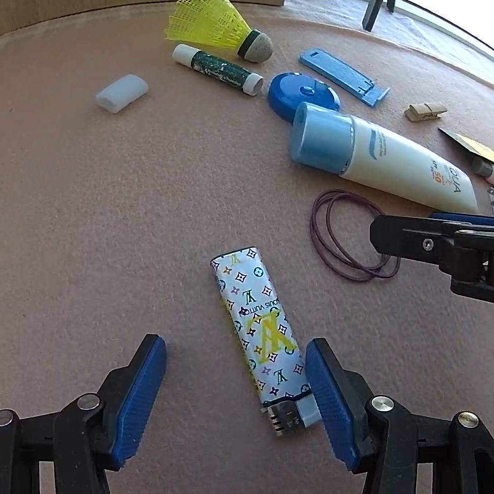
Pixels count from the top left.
In camera coordinates, the white monogram-patterned lighter has a depth of 121 millimeters.
Between the white sunscreen tube at (350, 147) and the yellow shuttlecock, the nearer to the camera turns out to be the white sunscreen tube.
The breadth of the white monogram-patterned lighter is about 22 millimeters.
